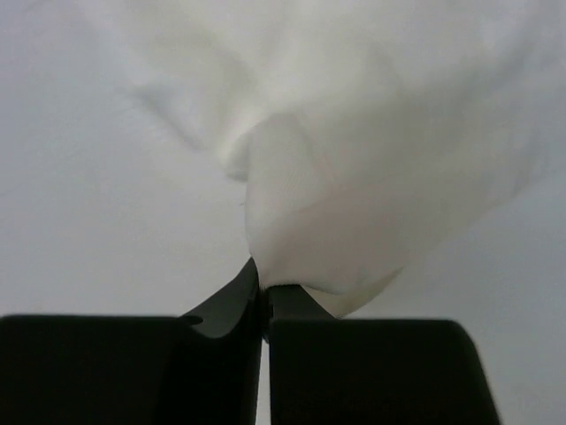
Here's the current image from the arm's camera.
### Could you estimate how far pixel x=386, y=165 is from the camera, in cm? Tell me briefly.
The range from the camera to pixel x=386, y=165 is 21.0 centimetres.

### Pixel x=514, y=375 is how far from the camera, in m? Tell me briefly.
Along the camera's viewing axis, pixel x=514, y=375 is 0.258 metres out.

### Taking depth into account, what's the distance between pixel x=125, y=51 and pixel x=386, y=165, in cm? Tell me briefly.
The actual distance between pixel x=125, y=51 and pixel x=386, y=165 is close to 17.2 centimetres.

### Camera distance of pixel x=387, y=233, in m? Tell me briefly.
Pixel x=387, y=233 lies at roughly 0.224 metres from the camera.

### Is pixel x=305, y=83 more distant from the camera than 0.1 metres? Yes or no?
Yes

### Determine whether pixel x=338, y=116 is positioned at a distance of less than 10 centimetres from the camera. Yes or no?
No

